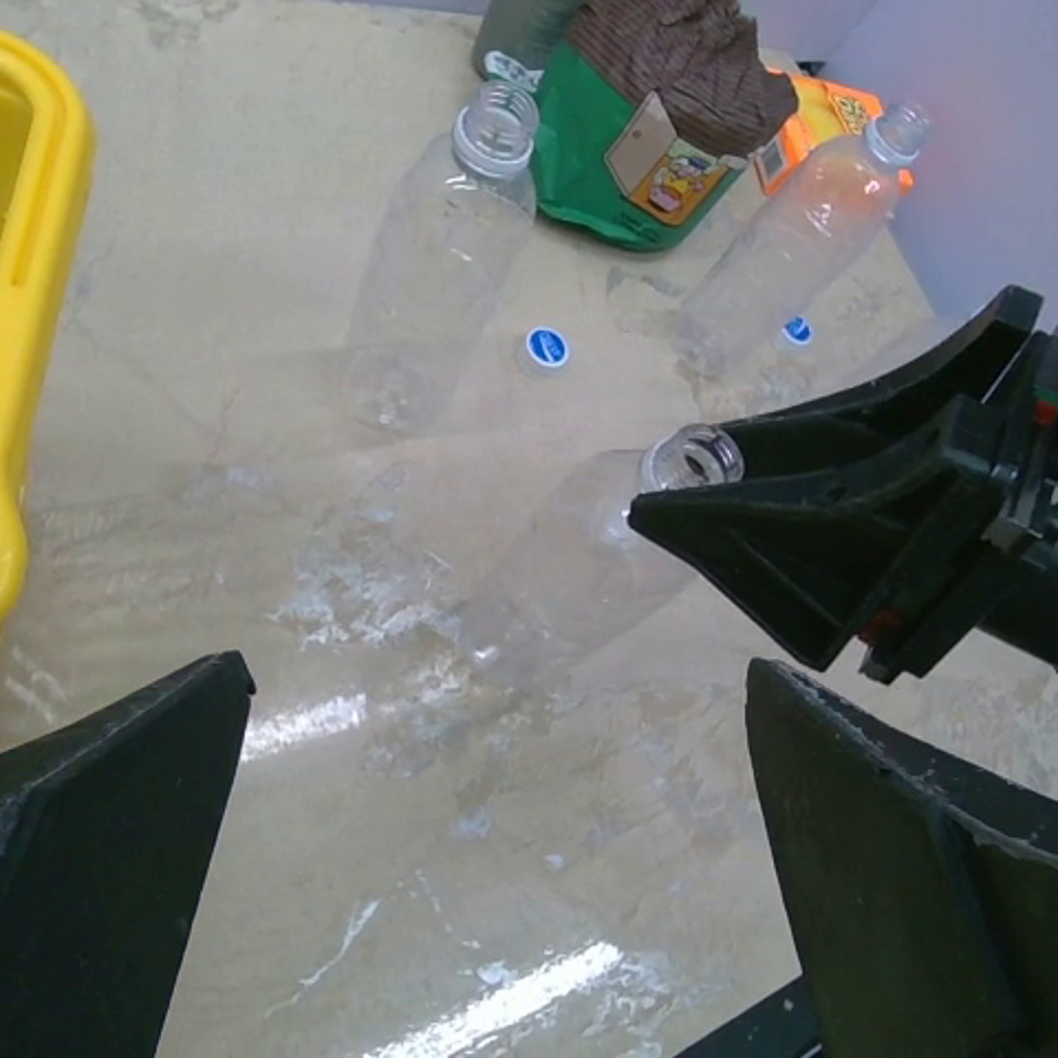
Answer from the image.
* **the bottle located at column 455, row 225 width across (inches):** 2.4
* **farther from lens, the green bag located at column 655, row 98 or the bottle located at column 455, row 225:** green bag
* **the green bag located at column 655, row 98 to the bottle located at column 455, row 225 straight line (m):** 0.246
